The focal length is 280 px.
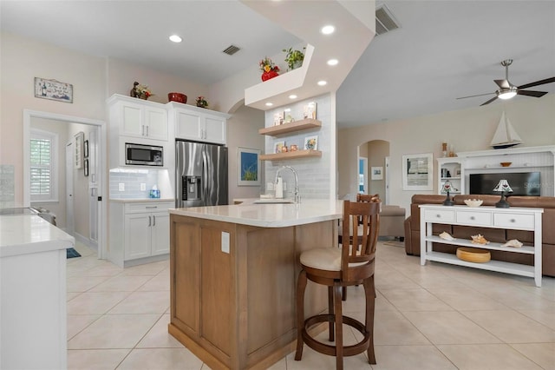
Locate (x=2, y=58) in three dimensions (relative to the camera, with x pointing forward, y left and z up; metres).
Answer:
(3.45, 3.39, 1.55)

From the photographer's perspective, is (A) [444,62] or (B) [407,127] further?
(B) [407,127]

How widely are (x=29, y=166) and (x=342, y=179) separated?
7.78m

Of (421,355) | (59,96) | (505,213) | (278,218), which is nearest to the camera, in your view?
(278,218)

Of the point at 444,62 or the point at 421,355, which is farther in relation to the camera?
the point at 444,62

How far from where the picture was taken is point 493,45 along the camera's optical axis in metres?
3.75

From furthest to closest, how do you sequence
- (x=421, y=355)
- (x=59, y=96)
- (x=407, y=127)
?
(x=407, y=127) > (x=59, y=96) > (x=421, y=355)

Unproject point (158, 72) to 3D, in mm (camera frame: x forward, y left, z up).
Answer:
(4684, 1994, 1878)

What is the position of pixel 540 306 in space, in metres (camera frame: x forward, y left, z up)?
(2.51, -2.36, -1.08)

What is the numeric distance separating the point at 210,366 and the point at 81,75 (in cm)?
431

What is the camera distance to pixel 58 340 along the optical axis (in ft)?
2.92

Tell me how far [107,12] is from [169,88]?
5.74ft

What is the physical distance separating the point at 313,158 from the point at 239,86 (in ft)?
6.50

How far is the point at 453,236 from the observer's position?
385cm

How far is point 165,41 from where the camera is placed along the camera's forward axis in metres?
3.72

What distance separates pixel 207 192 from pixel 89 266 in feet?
6.25

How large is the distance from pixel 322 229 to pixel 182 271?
1085 mm

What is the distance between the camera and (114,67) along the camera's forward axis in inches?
167

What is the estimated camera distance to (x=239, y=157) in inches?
215

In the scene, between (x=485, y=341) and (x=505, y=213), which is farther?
(x=505, y=213)

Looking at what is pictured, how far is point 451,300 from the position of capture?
104 inches

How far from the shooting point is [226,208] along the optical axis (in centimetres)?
216

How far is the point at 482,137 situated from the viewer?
6633 millimetres
